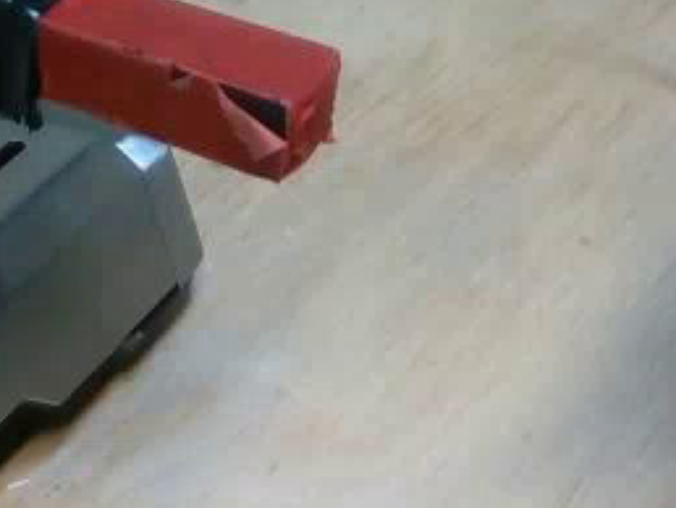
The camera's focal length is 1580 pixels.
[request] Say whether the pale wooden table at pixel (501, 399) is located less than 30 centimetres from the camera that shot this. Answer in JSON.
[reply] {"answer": false}
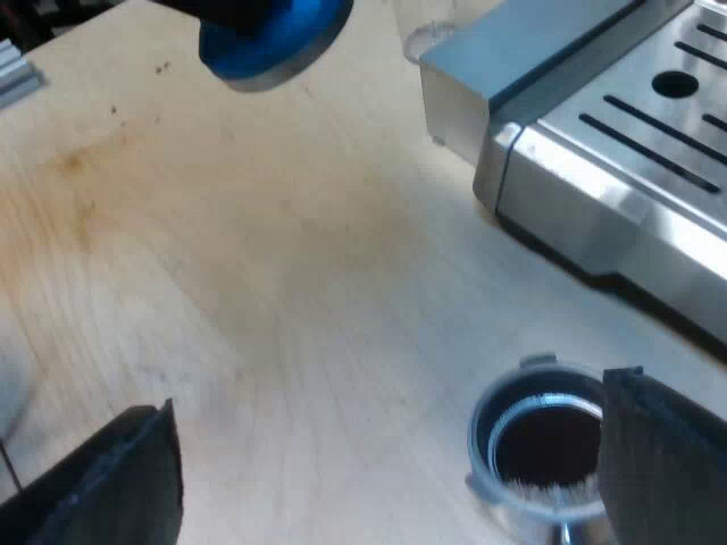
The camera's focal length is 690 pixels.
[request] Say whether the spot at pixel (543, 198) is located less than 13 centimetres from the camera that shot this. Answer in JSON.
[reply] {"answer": false}
